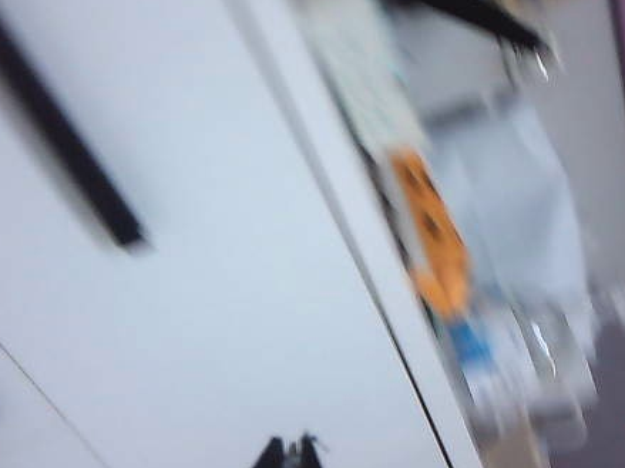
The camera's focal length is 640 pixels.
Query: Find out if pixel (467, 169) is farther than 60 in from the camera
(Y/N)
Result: N
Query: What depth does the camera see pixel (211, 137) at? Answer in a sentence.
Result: Looking through the camera, pixel (211, 137) is about 30.1 cm away.
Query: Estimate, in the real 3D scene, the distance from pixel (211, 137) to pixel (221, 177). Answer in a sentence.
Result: From pixel (211, 137) to pixel (221, 177) it is 2.1 cm.
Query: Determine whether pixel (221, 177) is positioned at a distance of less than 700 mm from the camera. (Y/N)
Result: Y
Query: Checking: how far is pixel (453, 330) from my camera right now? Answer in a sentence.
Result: In this image, the depth of pixel (453, 330) is roughly 53.6 cm.
